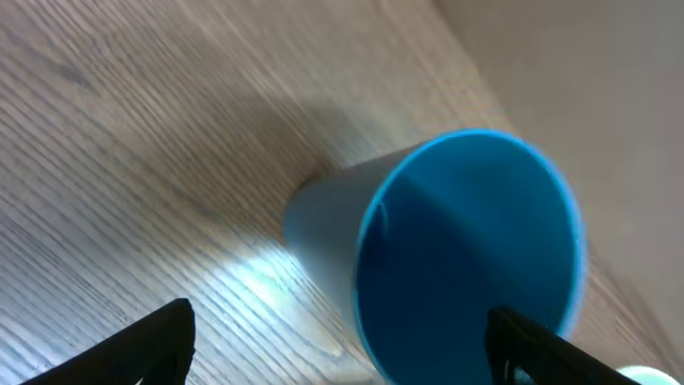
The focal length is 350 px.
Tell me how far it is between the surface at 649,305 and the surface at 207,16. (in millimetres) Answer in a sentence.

The surface at 207,16 lies at a distance from the surface at 649,305 of about 504 mm.

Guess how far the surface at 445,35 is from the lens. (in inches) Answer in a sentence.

Relative to the camera, the surface at 445,35 sits at a depth of 12.1 in.

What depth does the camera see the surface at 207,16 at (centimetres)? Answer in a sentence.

The distance between the lens and the surface at 207,16 is 24.0 cm.

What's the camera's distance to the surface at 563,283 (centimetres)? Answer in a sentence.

From where the picture was taken, the surface at 563,283 is about 12.9 cm away.

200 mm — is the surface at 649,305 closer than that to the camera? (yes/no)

No.

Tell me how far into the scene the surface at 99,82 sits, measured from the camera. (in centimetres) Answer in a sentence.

Along the camera's viewing axis, the surface at 99,82 is 21.9 cm out.

